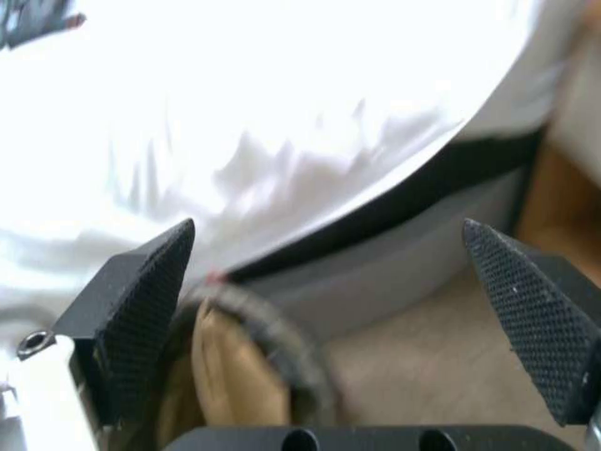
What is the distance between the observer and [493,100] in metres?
0.49

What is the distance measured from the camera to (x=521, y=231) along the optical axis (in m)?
0.69

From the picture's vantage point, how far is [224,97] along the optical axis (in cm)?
41.6

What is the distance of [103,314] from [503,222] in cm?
80.8

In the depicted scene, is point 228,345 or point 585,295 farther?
point 228,345

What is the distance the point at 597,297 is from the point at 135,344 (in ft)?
0.40

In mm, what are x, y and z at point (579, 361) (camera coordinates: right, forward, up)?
(67, 72, -24)

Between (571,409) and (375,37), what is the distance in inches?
14.73

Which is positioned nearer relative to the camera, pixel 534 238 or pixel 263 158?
pixel 263 158

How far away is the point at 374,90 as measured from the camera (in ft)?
1.27

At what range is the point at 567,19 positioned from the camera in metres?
0.44

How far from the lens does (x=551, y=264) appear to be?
3.39 inches

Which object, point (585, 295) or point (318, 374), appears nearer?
point (585, 295)

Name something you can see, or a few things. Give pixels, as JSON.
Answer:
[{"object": "paper bag", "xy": [232, 376]}]

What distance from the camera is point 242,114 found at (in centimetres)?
41.6

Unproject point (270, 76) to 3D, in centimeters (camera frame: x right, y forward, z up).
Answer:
(-4.0, 41.0, 15.2)

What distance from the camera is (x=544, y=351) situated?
0.08m
